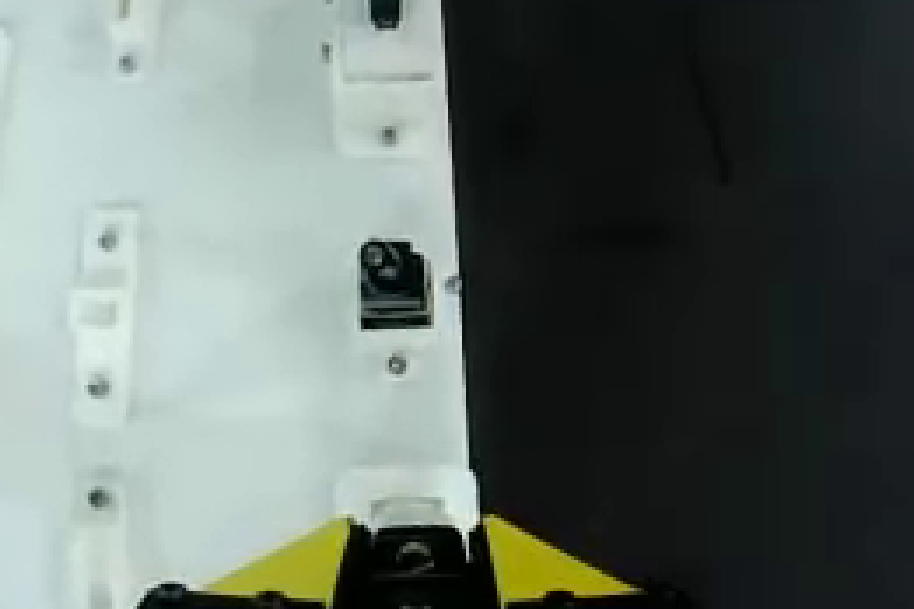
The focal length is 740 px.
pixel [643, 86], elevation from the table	0.000 meters
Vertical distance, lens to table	0.194 meters
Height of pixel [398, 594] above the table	0.086 meters
